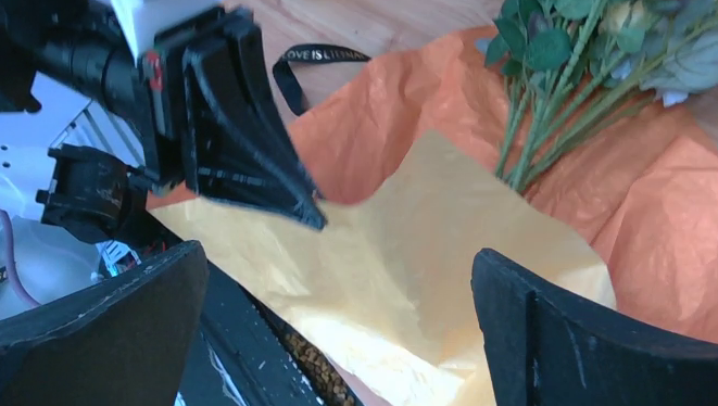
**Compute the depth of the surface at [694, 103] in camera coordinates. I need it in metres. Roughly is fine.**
0.38 m

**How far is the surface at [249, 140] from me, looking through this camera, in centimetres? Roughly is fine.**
25 cm

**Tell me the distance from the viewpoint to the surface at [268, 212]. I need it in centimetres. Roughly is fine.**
29 cm

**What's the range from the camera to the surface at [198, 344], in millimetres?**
486 mm

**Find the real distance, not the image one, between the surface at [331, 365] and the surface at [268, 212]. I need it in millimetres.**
212 mm

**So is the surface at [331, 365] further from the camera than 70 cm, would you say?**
Nope

